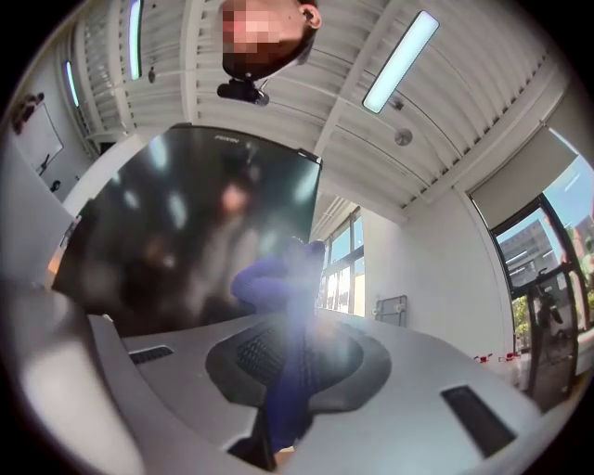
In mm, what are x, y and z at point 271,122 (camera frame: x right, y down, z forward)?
(-392, -1572, 1565)

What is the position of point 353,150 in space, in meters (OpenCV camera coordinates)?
(0.754, -1.239, 1.723)

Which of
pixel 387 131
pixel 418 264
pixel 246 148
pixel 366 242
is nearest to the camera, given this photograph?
pixel 246 148

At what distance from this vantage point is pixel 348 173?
2.05 meters

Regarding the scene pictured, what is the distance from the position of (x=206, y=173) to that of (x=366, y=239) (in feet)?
12.14

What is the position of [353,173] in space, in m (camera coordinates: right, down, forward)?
(0.855, -1.029, 2.050)

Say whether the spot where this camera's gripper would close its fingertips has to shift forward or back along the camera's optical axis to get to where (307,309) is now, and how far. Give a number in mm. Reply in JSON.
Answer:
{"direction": "back", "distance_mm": 28}

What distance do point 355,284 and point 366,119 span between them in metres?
3.93

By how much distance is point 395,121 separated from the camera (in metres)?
1.21

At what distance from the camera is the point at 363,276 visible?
3.62m

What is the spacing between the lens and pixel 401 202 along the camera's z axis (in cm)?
227.3

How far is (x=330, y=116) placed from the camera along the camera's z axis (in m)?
1.22

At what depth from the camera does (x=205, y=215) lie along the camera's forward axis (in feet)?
0.51

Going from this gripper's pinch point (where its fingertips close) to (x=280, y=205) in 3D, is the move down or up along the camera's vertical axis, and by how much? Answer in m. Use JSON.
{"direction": "up", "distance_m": 0.099}

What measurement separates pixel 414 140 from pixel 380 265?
231.6cm

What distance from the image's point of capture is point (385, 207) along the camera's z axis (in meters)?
2.20

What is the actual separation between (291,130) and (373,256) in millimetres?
2919

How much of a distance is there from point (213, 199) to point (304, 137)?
2.04m

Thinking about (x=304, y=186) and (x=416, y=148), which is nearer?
(x=304, y=186)

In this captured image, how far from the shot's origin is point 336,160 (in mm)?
1911

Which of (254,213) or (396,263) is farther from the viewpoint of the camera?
(396,263)

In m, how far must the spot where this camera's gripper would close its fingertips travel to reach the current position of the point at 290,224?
0.11

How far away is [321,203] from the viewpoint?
584.5cm

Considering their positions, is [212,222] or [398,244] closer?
[212,222]

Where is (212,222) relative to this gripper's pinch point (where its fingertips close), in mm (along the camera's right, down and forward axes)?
(-103, -72, 50)

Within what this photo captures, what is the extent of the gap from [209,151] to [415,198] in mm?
3045

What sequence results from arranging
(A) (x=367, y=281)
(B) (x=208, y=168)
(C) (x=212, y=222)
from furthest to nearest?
(A) (x=367, y=281) > (B) (x=208, y=168) > (C) (x=212, y=222)
